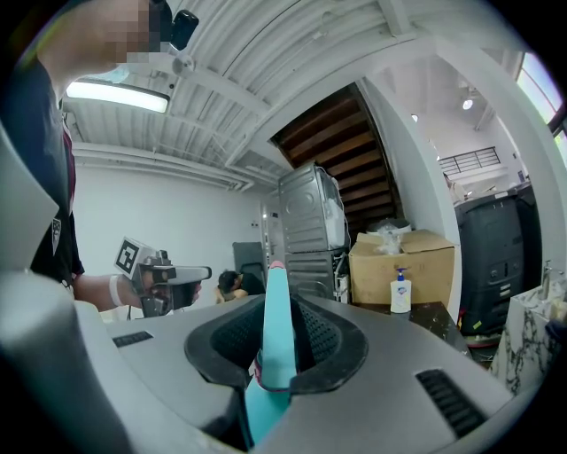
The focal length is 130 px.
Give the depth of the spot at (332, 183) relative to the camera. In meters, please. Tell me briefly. 1.38 m or so.
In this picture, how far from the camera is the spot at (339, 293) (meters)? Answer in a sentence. The camera is 0.60 m from the spot at (339, 293).
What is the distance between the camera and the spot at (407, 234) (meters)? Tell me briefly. Somewhere near 0.67 m.
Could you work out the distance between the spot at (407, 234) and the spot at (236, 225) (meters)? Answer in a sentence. The distance is about 2.49 m.
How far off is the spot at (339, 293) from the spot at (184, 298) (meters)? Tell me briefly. Roughly 0.64 m in a straight line.
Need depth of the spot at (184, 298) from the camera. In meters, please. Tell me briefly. Maybe 0.22 m.
